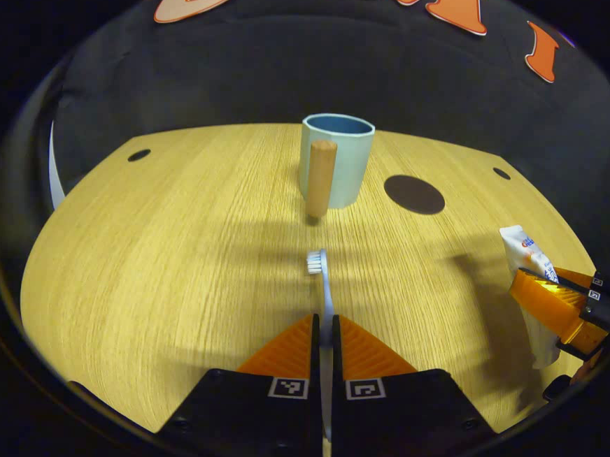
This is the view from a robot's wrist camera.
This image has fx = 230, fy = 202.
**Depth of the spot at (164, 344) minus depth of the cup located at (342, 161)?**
-6.9 cm.

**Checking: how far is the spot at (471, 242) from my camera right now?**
23.7 cm.

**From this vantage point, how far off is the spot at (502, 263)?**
20.9 cm.

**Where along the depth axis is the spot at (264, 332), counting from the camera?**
16.4 cm.

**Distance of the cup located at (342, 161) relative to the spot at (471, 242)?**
21.0 cm.

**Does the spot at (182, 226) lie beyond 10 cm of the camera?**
Yes.

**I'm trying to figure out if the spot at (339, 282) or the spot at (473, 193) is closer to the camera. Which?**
The spot at (339, 282).

